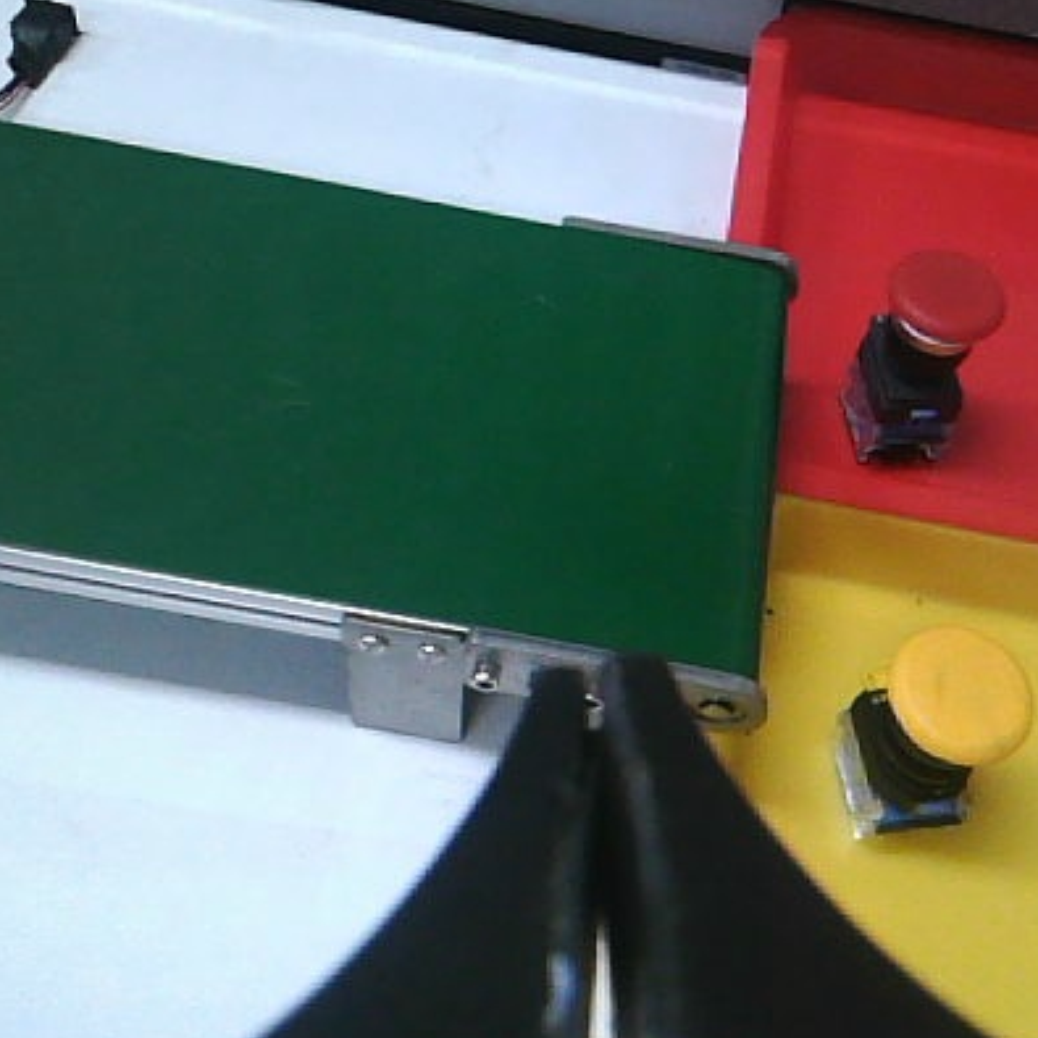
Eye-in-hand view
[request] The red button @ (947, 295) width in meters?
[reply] 0.036 meters.
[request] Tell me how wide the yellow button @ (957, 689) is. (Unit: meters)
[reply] 0.037 meters.
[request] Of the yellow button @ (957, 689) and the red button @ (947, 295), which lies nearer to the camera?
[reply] The yellow button.
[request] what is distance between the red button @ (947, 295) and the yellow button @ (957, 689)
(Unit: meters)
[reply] 0.132 meters.
